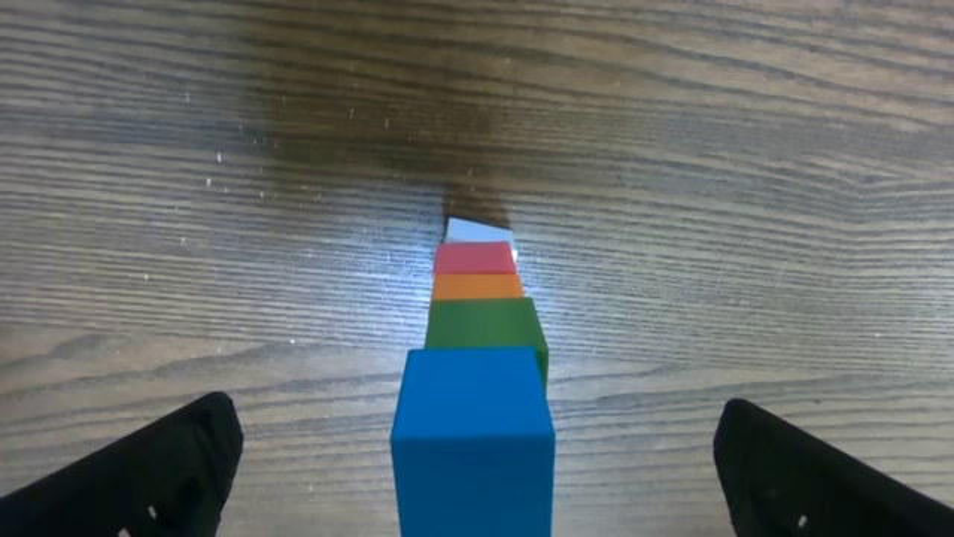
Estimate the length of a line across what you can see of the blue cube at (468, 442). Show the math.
Actual span ≈ 2.8 cm
Edge pixels: (391, 442), (553, 442)
Span in pixels = 553 − 391 = 162 px
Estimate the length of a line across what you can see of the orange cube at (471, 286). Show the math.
Actual span ≈ 2.4 cm
Edge pixels: (434, 287), (520, 285)
Span in pixels = √((520 − 434)² + (287 − 285)²) = 86 px
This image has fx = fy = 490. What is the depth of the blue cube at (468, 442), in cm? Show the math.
Depth = focal length × actual span / span in pixels = 490 × 2.8 / 162 = 8.5 cm
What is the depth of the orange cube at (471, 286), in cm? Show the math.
Depth = focal length × actual span / span in pixels = 490 × 2.4 / 86 = 13.7 cm
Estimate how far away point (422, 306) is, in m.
0.208
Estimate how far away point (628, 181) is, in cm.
19.2
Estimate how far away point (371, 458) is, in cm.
23.5
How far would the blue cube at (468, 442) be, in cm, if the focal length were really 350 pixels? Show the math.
Depth = focal length × actual span / span in pixels = 350 × 2.8 / 162 = 6.0 cm
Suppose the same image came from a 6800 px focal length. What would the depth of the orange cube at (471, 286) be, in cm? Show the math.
Depth = focal length × actual span / span in pixels = 6800 × 2.4 / 86 = 189.8 cm
